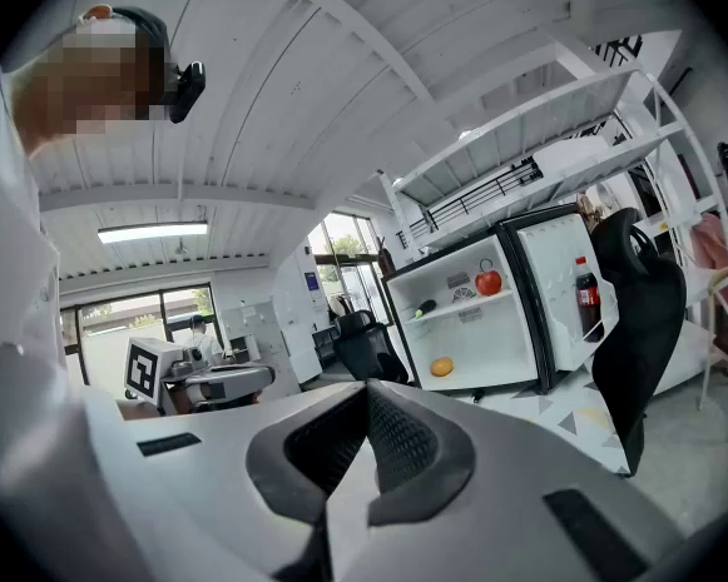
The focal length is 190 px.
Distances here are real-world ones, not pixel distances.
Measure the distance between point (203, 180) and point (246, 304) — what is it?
2188 millimetres

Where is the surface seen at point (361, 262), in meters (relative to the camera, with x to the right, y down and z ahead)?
(-0.069, -0.779, 5.072)

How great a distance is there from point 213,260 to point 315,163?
2.572 metres

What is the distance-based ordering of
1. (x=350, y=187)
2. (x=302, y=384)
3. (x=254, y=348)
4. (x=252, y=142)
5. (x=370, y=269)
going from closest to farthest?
1. (x=252, y=142)
2. (x=350, y=187)
3. (x=254, y=348)
4. (x=302, y=384)
5. (x=370, y=269)

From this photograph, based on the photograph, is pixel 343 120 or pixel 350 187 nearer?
pixel 343 120

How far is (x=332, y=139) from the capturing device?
1619 millimetres

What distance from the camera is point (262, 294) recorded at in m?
3.339

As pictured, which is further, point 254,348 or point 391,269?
point 254,348

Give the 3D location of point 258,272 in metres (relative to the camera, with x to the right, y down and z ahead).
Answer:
(-2.068, -0.365, 3.450)

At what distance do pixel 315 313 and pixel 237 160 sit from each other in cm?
301.1

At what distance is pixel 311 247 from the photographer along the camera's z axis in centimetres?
437.6

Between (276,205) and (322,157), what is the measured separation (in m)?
0.810

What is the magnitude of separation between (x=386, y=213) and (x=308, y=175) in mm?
4247

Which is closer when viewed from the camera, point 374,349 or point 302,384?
point 374,349

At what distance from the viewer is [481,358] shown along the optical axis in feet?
2.147

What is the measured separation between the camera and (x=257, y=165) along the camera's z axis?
1.596 metres

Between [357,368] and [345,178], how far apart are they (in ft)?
6.896

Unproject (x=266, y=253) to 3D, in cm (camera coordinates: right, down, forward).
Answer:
(-198.9, -76.0, 358.1)

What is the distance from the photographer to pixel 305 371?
329.7cm

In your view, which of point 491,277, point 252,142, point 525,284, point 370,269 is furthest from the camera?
point 370,269

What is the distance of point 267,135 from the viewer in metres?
1.310

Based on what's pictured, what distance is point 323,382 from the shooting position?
10.384 feet

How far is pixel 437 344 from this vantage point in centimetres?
77.0
